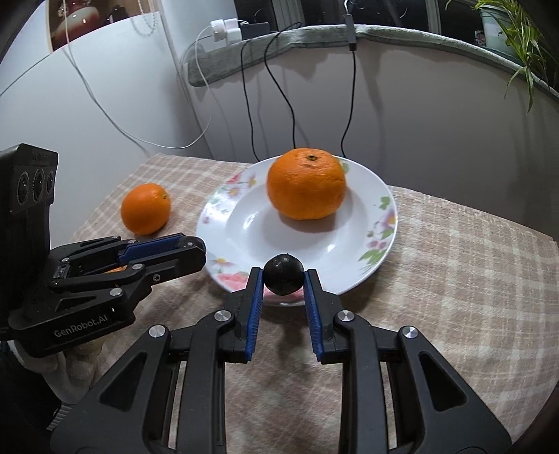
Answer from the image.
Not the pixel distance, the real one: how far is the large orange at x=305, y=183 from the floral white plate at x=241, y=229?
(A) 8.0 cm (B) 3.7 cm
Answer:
A
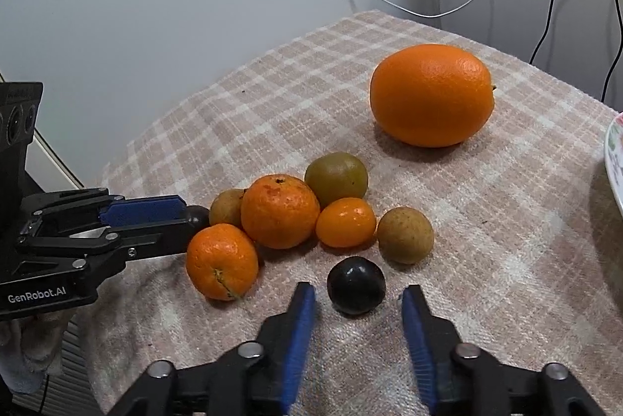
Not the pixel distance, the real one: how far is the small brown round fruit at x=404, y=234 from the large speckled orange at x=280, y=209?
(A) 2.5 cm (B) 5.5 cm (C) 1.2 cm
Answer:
B
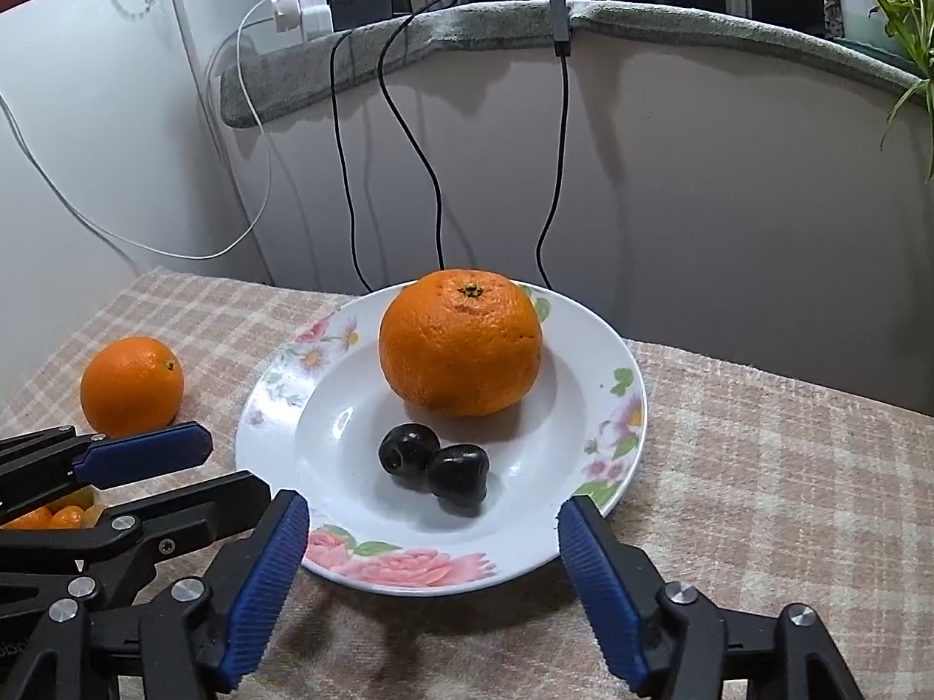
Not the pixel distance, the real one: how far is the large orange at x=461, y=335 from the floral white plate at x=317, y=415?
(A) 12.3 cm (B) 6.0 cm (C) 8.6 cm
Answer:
C
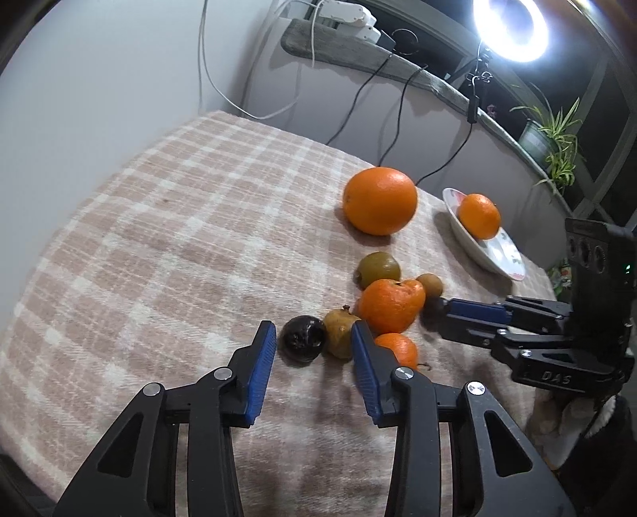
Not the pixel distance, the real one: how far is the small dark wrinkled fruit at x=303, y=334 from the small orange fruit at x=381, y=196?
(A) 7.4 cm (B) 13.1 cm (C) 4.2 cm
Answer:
B
